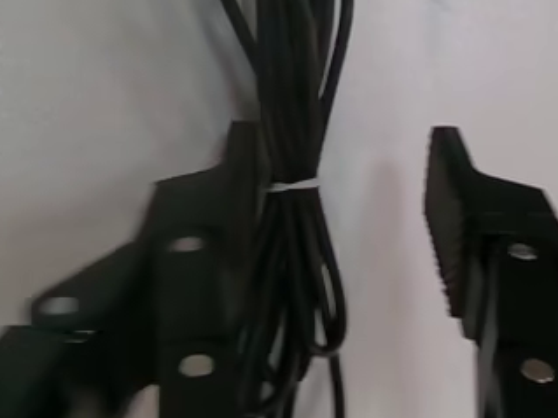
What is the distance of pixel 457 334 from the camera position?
0.726 feet

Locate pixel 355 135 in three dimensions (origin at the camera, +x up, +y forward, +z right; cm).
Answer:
(2.0, 20.7, 2.1)

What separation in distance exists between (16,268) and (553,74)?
161mm

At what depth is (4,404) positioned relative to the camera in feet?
0.30

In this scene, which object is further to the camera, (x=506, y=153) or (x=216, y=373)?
(x=506, y=153)

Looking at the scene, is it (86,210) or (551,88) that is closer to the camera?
(86,210)

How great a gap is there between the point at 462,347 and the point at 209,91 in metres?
0.10

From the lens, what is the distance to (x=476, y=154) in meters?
0.22

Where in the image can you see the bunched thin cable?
[280, 60]

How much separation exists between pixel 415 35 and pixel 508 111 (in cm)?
3.7

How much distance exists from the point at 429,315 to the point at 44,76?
12.2 centimetres

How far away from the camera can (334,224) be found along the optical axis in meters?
0.21

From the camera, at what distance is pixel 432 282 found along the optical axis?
0.22 m

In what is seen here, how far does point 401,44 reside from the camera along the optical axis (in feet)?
0.69

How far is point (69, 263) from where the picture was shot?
18.4cm

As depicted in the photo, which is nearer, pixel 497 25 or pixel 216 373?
pixel 216 373

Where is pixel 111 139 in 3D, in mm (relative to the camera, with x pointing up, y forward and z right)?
(17, 186, -41)

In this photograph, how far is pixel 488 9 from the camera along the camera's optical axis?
21.9 cm
